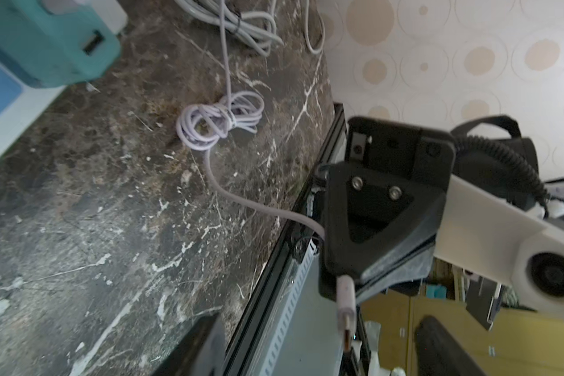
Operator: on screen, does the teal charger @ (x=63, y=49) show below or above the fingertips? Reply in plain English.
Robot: In the camera image, the teal charger @ (x=63, y=49) is above the fingertips.
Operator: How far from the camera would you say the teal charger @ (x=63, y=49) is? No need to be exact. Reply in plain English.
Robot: 125 millimetres from the camera.
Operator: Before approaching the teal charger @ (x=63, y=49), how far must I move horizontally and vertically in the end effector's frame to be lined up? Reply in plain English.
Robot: You'd move 106 millimetres to the left and 70 millimetres up.
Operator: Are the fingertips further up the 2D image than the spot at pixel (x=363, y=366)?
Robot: Yes.
